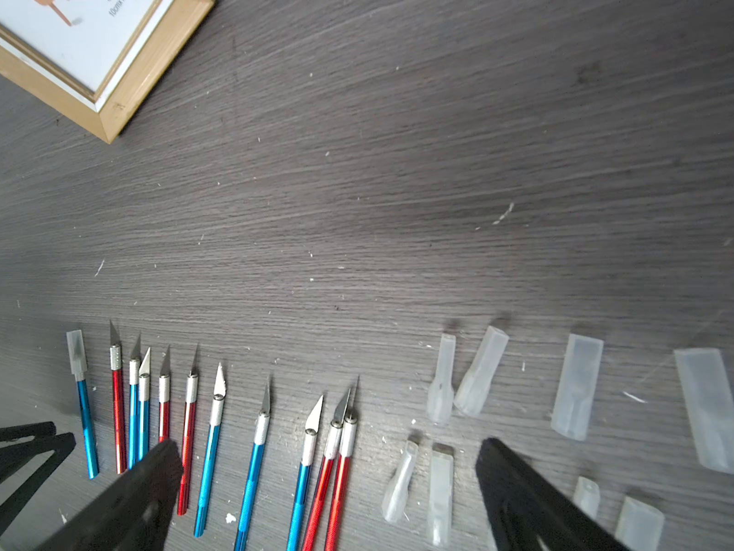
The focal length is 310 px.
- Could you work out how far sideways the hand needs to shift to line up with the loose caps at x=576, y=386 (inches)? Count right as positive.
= 4.1
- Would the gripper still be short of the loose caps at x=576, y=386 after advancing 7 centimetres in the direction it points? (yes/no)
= no
